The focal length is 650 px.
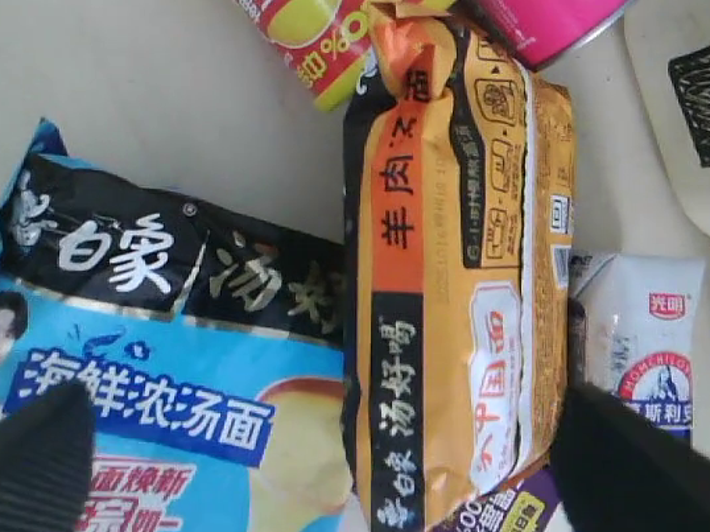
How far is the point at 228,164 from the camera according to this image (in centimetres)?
26.6

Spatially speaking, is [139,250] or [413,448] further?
[139,250]

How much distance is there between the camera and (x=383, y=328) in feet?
0.612

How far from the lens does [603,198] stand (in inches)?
12.67

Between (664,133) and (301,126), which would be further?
(664,133)

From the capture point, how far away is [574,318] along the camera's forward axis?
0.282 meters

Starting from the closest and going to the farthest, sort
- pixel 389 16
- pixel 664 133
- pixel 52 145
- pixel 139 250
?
pixel 389 16, pixel 139 250, pixel 52 145, pixel 664 133

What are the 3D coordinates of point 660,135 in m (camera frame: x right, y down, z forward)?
(0.144, -0.062, 0.313)

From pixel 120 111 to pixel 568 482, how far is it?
21.3 centimetres

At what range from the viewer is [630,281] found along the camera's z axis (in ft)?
0.877

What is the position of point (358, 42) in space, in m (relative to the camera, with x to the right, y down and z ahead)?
(0.001, -0.075, 0.218)

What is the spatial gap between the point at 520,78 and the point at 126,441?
0.582 ft

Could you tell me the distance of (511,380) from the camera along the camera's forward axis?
20.7 cm

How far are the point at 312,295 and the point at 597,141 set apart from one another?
6.86 inches

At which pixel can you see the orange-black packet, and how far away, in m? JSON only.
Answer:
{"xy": [458, 267], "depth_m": 0.186}

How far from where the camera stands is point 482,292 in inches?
7.69

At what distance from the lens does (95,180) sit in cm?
21.2

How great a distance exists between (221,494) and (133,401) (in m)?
0.043
